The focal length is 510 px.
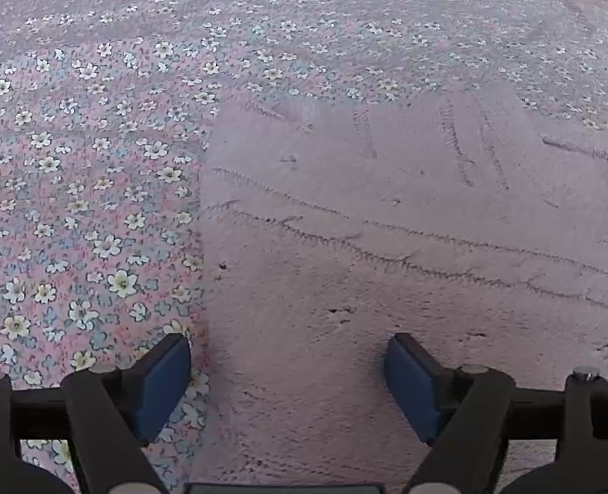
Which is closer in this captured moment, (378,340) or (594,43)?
(378,340)

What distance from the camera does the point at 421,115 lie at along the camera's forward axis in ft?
0.893

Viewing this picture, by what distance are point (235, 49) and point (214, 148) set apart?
11.4 cm

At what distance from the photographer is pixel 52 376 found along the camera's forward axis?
0.156 m

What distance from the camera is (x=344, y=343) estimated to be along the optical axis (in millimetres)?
161

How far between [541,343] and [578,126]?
186 millimetres

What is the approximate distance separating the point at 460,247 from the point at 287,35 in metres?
0.223

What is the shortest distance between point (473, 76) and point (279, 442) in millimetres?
275

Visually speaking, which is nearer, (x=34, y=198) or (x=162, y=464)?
(x=162, y=464)

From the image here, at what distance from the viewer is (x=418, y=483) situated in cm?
6.4

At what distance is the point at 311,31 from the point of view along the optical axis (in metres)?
0.347

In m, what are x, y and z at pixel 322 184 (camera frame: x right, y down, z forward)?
(0.008, -0.026, 0.212)

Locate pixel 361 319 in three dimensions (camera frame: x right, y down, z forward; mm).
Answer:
(19, 24, 167)

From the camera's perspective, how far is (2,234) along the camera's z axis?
0.199m

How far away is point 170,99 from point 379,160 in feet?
0.420

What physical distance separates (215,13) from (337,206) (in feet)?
0.810

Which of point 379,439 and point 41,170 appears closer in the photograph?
point 379,439

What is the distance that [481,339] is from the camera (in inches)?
6.51

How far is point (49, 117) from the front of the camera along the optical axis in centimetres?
26.5

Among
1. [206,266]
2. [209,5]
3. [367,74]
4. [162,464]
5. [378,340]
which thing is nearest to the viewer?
[162,464]

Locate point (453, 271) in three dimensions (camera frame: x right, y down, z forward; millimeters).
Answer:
(55, 9, 183)

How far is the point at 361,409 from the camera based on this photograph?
145 millimetres

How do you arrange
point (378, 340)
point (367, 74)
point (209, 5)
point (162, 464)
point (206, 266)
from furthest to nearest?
point (209, 5) → point (367, 74) → point (206, 266) → point (378, 340) → point (162, 464)
